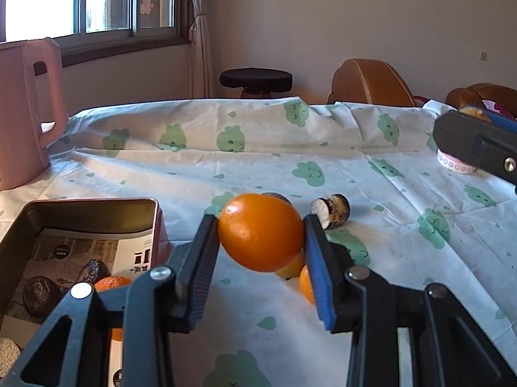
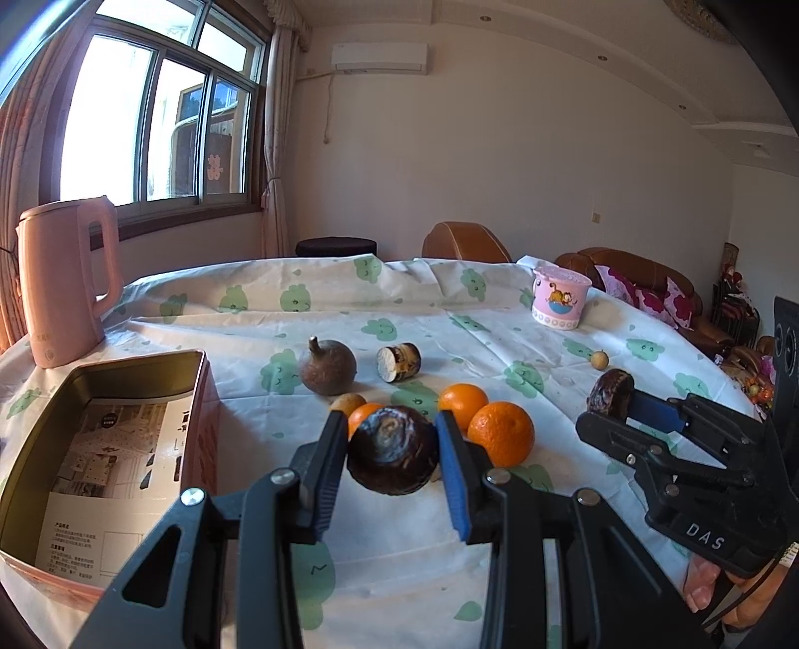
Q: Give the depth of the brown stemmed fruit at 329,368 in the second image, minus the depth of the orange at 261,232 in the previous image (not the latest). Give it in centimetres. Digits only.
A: 13.4
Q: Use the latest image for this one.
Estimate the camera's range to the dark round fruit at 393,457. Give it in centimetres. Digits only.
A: 10.5
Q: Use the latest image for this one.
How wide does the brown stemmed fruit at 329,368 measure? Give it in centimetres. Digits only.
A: 4.3
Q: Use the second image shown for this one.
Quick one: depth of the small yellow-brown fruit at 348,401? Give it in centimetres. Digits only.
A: 21.5
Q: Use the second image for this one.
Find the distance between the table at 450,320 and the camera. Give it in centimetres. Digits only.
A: 42.6
